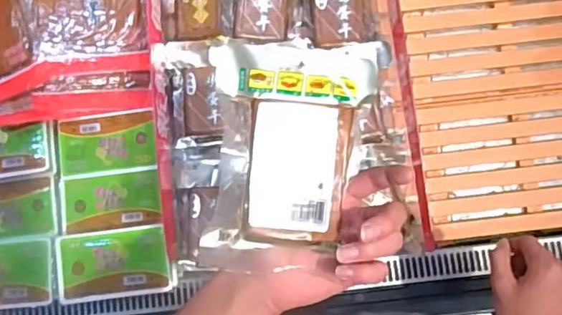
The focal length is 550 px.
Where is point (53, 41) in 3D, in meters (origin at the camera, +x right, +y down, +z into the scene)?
(-0.315, -0.160, 0.763)

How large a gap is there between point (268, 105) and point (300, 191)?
0.224 feet

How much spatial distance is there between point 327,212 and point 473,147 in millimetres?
544

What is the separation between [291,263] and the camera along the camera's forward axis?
0.43 m

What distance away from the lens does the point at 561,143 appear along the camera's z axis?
0.87m

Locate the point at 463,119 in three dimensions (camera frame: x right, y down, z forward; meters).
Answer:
(0.289, -0.060, 0.872)

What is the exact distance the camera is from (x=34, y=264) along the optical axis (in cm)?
72.6

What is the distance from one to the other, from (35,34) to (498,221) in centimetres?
73.4

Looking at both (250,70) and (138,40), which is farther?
(138,40)

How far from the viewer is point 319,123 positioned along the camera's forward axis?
41.2cm

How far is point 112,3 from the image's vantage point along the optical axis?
781 mm

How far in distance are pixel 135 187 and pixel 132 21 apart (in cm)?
24.0

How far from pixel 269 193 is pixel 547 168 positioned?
62.6 centimetres

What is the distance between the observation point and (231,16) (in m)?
0.82

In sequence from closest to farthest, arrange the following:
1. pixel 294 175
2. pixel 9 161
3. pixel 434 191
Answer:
pixel 294 175 < pixel 9 161 < pixel 434 191

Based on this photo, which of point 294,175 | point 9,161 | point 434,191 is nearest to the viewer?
point 294,175

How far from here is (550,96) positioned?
0.87m

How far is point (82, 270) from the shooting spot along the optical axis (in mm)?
724

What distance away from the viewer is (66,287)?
28.36 inches

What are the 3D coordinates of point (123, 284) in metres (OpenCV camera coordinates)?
(-0.207, 0.167, 0.724)

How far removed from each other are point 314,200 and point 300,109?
6.8 cm

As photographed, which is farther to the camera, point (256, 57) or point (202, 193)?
point (202, 193)

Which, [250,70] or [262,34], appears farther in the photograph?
[262,34]
